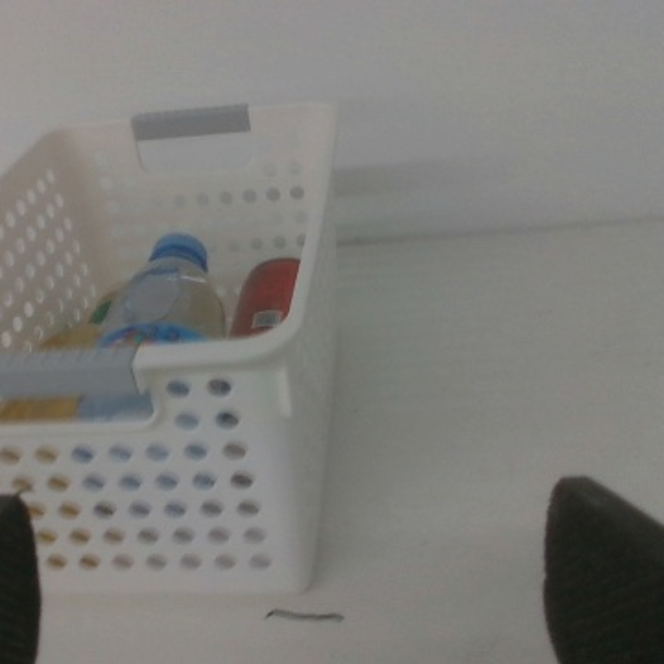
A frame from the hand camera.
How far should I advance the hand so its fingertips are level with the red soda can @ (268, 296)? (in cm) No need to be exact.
Roughly 34 centimeters.
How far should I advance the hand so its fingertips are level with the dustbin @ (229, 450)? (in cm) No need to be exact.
Roughly 17 centimeters.
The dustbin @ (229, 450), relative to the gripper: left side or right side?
Left!
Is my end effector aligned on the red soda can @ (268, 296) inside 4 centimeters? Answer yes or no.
No
